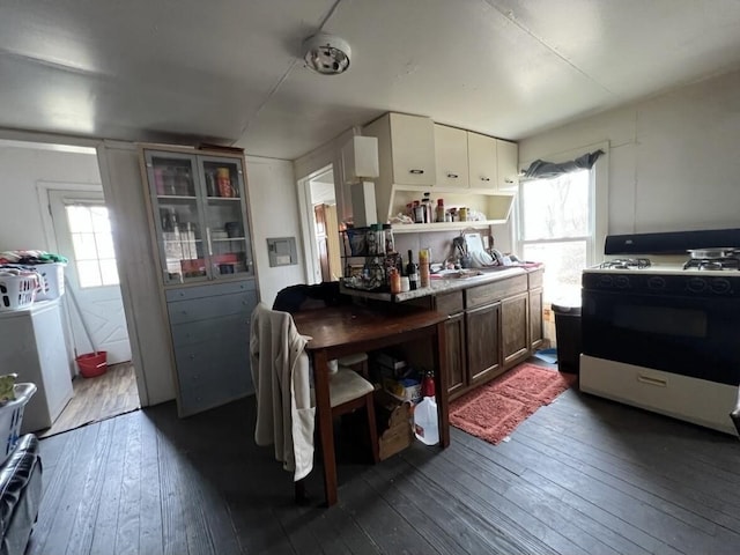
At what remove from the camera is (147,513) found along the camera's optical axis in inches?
60.4

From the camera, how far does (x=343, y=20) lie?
52.5 inches

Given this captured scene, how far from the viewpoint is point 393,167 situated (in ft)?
7.70

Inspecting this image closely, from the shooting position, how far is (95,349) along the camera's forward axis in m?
3.60

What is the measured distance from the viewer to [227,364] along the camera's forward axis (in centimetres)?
265

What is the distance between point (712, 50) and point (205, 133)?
343cm

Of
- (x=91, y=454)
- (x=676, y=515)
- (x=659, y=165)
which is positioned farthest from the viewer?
(x=659, y=165)

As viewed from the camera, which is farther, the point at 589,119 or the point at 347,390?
the point at 589,119

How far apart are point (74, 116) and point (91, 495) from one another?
2320 mm

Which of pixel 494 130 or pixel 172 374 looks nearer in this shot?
pixel 172 374

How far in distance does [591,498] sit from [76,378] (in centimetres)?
467

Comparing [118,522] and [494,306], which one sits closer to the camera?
[118,522]

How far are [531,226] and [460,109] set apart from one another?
1631 mm

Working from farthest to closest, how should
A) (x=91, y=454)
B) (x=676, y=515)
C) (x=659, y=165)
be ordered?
(x=659, y=165) > (x=91, y=454) > (x=676, y=515)

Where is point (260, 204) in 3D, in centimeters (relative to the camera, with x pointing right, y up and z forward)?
(-112, 76, 316)

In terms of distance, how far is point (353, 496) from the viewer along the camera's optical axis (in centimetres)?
155

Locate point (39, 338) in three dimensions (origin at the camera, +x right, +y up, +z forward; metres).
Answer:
(-2.61, -0.48, 2.43)

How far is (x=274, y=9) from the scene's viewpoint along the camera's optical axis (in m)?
1.25

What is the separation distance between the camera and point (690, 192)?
2.32m

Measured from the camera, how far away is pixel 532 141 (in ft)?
10.6

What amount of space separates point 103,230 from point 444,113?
13.3 ft

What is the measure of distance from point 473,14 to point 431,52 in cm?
29

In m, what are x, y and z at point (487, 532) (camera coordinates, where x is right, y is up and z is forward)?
(0.50, -1.08, 1.31)
